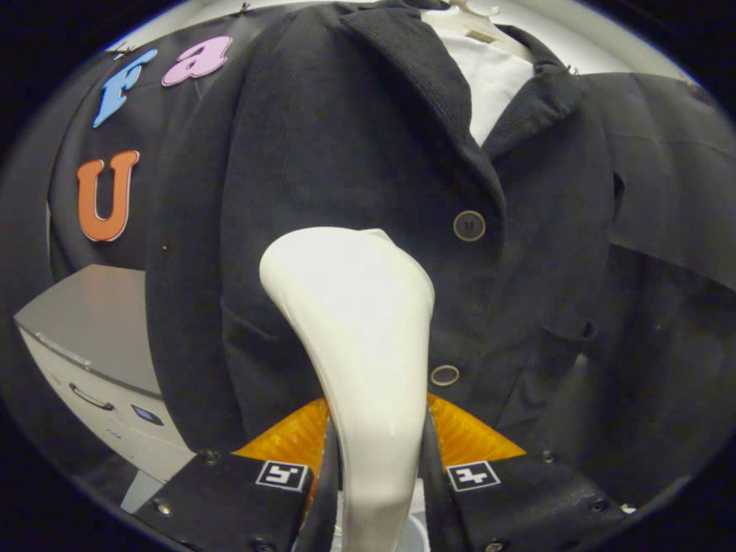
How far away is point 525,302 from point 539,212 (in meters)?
0.086

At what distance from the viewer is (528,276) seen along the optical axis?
0.191 metres

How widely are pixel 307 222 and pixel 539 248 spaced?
176mm

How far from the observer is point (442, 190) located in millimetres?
151

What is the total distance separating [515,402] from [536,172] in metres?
0.245

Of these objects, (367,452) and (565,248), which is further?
(565,248)

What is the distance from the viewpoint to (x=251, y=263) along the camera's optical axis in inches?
5.93

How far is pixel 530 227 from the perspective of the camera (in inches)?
7.20

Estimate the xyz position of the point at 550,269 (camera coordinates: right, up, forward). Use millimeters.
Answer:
(151, 8, 190)

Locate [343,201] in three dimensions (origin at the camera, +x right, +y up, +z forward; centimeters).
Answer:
(-1.4, 4.8, 14.8)

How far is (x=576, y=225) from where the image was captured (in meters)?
0.182

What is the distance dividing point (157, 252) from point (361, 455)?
18.7 cm

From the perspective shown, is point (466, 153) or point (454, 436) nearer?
point (454, 436)

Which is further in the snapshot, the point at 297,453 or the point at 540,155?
the point at 540,155

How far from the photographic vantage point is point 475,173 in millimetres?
136

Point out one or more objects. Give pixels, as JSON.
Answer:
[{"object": "white garment steamer", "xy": [356, 333]}, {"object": "white shirt", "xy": [492, 84]}, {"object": "grey-white cabinet", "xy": [90, 350]}, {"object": "white hanger", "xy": [475, 16]}, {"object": "dark corduroy jacket", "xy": [361, 147]}]

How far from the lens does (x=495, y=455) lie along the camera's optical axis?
0.222ft

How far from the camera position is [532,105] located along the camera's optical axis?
146 millimetres
